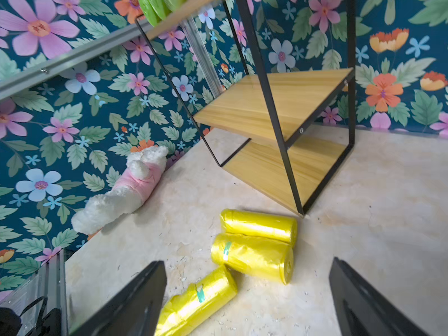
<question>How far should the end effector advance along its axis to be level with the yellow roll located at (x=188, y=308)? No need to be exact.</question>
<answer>0.10 m.</answer>
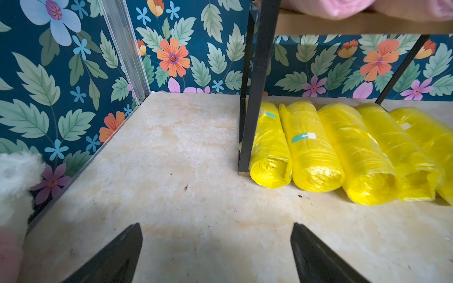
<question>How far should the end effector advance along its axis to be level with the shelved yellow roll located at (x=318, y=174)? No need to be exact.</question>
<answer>0.08 m.</answer>
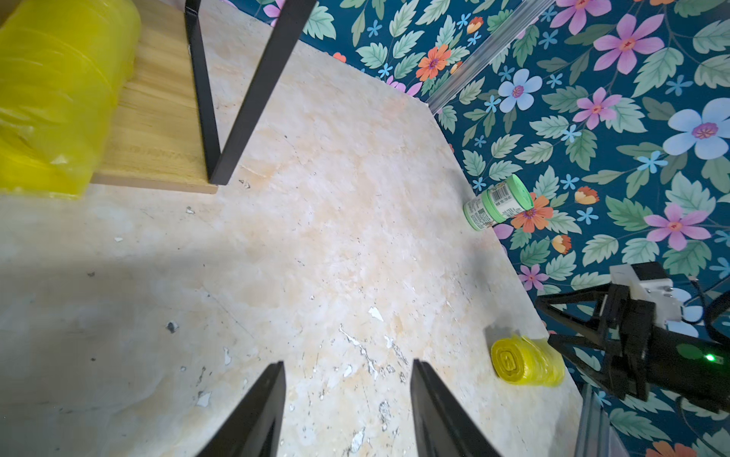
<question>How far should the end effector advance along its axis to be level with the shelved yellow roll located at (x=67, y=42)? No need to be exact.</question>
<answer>0.11 m.</answer>
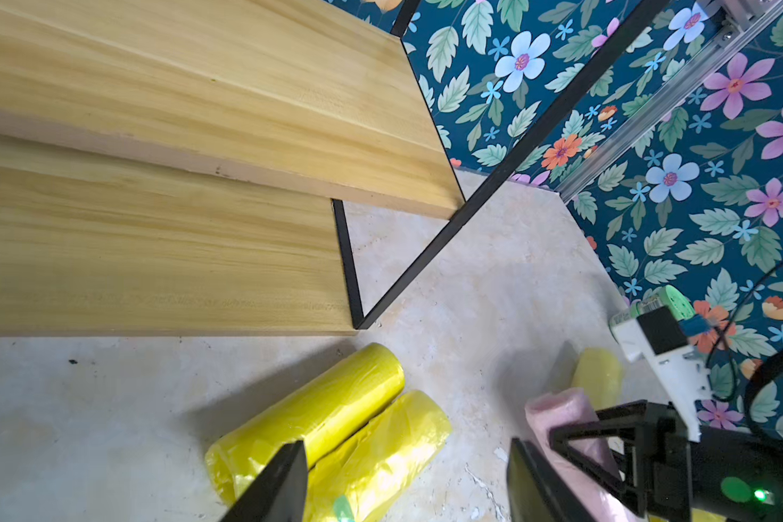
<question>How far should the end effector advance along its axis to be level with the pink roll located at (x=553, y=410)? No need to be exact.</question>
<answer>0.16 m.</answer>
